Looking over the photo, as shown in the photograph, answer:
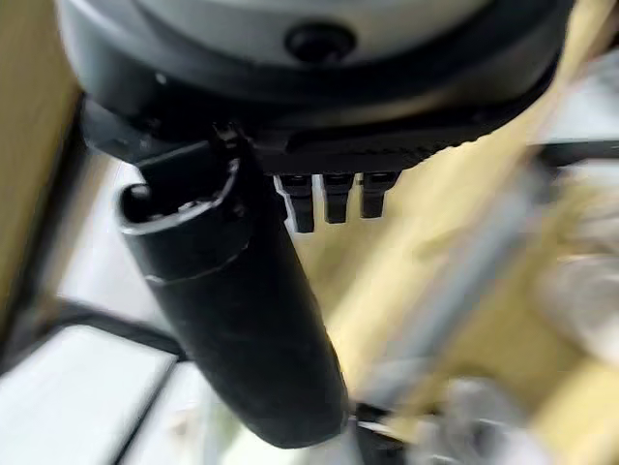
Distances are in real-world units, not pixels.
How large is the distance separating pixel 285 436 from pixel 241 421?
0.047 feet

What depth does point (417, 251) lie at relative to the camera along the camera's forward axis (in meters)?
0.27

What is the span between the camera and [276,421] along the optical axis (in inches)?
3.29

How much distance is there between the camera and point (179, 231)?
52 mm

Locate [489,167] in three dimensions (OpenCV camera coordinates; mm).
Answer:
(137, -57, 220)

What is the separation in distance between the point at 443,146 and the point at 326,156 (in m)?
0.03

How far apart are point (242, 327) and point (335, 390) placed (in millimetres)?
41

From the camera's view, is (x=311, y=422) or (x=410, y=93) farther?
(x=311, y=422)

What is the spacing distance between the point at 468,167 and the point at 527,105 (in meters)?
0.21

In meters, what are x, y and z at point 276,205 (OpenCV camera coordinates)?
(-0.007, -0.008, 0.064)

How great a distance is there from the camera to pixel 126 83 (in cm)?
4.6

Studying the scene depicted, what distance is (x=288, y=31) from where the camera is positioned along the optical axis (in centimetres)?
3.9

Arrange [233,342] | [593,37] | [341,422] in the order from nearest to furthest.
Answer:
[233,342], [341,422], [593,37]

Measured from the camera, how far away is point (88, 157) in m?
0.30

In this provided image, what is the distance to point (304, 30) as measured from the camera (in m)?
0.04

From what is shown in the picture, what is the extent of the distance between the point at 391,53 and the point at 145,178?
0.05 m

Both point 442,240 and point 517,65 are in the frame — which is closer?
point 517,65

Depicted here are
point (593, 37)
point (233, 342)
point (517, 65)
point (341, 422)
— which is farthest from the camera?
point (593, 37)

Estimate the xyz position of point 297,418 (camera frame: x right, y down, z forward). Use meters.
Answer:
(-0.003, 0.051, 0.085)

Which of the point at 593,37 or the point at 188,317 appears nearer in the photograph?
the point at 188,317

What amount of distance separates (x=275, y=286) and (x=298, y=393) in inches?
1.42

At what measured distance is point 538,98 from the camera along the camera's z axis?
53 mm

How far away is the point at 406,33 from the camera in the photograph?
0.129ft
